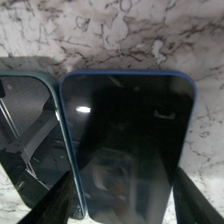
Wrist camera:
<question>Where's the green phone at <18, 126> relative to you, gripper frame, all three ways?</question>
<answer>Left: 67 mm, up: 36 mm, forward: 12 mm</answer>
